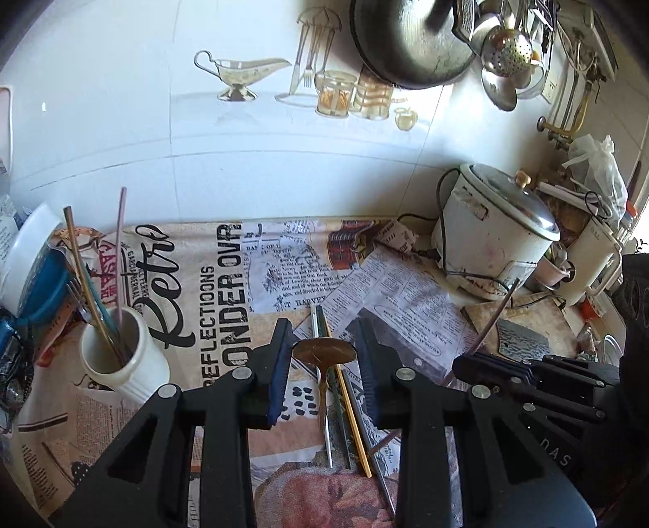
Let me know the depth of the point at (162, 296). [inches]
The point at (162, 296) sits about 13 in away.
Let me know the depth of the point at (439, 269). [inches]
The point at (439, 269) sits about 20 in away.
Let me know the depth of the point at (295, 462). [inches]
The point at (295, 462) sits about 8 in away.
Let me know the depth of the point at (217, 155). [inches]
The point at (217, 155) sits about 13 in away.
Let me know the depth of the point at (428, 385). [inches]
The point at (428, 385) sits about 3 in away.
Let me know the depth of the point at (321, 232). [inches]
The point at (321, 232) sits about 18 in away.
